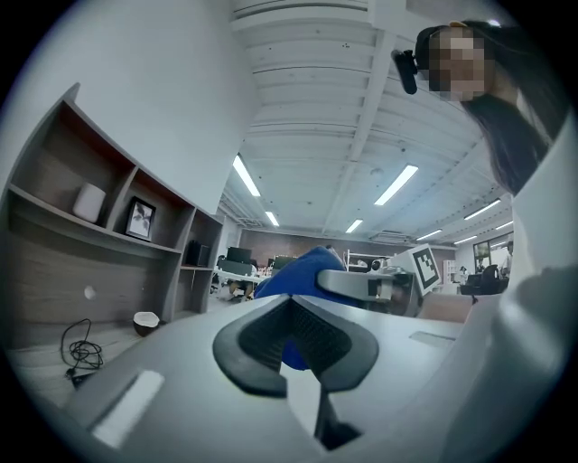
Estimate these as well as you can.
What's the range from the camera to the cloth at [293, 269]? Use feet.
0.5

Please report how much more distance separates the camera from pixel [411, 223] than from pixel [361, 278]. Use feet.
11.6

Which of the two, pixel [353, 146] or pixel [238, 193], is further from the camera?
pixel [238, 193]

